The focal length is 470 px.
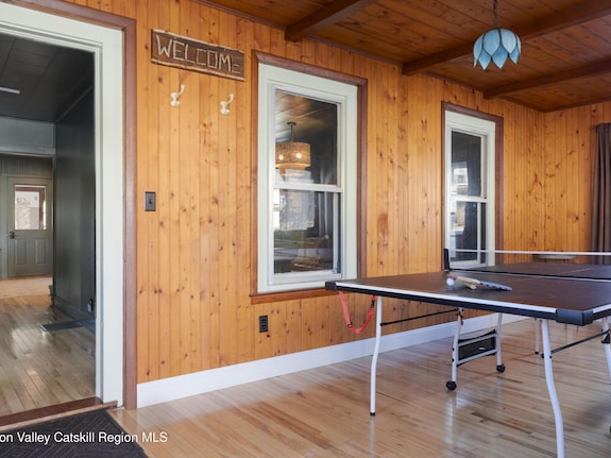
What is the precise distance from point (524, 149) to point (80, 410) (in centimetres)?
537

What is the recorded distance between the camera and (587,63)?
4.33 meters

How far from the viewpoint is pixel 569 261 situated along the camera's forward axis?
5.75 m

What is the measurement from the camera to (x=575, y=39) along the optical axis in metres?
3.78

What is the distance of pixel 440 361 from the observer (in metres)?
3.81

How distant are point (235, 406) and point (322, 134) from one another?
219 centimetres

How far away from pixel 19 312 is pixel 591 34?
22.0 feet

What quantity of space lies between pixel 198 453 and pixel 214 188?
1616 millimetres

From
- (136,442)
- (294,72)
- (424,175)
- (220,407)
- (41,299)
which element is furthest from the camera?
(41,299)

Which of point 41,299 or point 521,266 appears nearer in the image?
point 521,266

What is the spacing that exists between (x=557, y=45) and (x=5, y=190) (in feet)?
32.8

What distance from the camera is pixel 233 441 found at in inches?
93.8

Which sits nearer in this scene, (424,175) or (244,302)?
(244,302)

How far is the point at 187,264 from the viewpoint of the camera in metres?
3.05

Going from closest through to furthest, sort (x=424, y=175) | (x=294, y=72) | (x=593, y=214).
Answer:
1. (x=294, y=72)
2. (x=424, y=175)
3. (x=593, y=214)

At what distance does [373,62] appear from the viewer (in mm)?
4102

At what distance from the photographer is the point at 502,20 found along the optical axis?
3.42 metres

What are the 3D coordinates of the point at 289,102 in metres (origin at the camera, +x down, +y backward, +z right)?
(-0.97, -3.65, -0.12)

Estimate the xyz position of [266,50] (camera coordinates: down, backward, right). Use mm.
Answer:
(-1286, -3408, -283)

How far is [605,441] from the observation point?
93.9 inches

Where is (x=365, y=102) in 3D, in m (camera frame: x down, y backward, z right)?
(-1.08, -4.02, 0.51)

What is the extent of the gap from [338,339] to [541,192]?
373 centimetres
